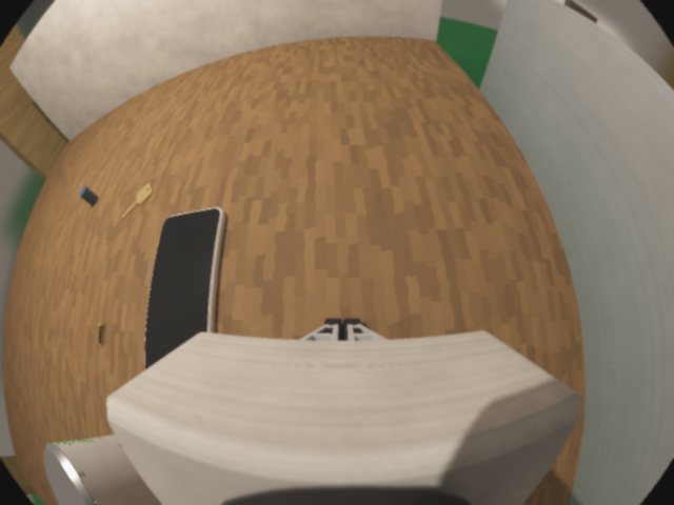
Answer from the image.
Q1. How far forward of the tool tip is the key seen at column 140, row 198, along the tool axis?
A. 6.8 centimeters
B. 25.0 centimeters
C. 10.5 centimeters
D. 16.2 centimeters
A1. A. 6.8 centimeters

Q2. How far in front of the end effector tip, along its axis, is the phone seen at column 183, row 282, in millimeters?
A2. 14 millimeters

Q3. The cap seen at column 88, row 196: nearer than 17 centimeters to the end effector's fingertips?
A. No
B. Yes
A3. A. No

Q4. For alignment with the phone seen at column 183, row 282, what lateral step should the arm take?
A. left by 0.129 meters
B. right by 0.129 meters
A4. A. left by 0.129 meters

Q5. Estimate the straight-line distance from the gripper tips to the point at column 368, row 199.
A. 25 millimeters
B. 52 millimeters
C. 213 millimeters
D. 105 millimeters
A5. D. 105 millimeters

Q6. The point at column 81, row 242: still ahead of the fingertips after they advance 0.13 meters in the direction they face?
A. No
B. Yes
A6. A. No

